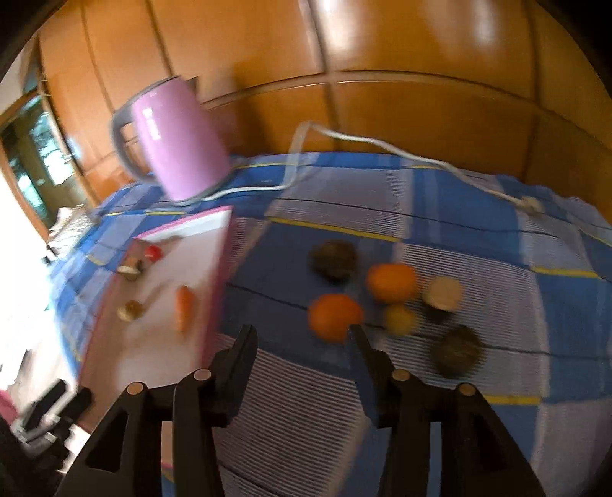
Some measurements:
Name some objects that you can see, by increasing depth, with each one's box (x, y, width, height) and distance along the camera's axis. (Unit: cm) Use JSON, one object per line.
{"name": "dark brown mushroom", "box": [431, 325, 53, 53], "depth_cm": 13.2}
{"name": "small yellow fruit", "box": [384, 304, 34, 32], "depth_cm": 16.4}
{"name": "orange fruit", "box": [308, 294, 56, 48], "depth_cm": 16.5}
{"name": "orange fruit", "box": [366, 263, 52, 41], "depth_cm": 17.8}
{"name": "white tray", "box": [79, 207, 154, 225], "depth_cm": 19.8}
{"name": "dark brown mushroom", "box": [309, 239, 49, 44], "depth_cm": 21.2}
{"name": "orange carrot", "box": [175, 286, 20, 49], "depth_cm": 21.4}
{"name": "red cherry tomato", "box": [144, 245, 19, 18], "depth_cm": 28.4}
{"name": "pink electric kettle", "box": [111, 76, 121, 129], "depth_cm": 32.5}

